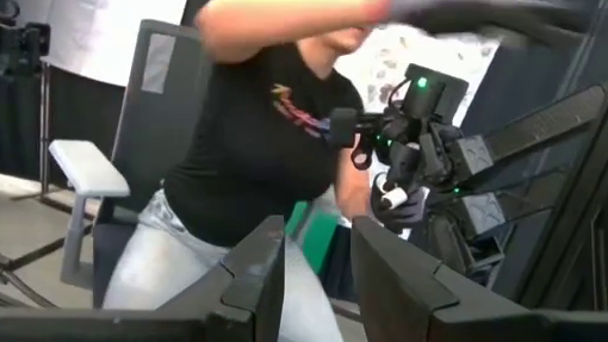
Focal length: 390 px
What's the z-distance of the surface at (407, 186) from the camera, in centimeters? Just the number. 44.1
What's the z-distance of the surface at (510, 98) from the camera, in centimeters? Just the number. 170.0
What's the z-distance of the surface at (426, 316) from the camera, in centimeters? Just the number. 6.4
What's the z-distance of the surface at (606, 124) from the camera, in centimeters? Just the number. 19.0
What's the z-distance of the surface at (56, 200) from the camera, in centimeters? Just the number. 230.1
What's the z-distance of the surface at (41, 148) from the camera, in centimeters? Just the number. 224.0
